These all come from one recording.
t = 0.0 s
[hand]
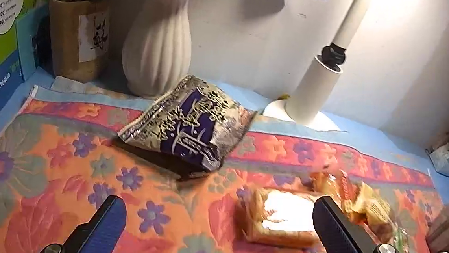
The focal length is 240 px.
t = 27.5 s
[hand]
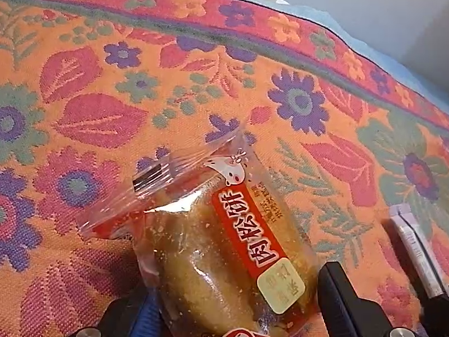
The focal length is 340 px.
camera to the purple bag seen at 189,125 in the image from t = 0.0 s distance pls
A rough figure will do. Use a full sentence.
Along the camera's viewing axis, the purple bag seen at 189,125 in the image from t = 0.0 s is 224 mm out.

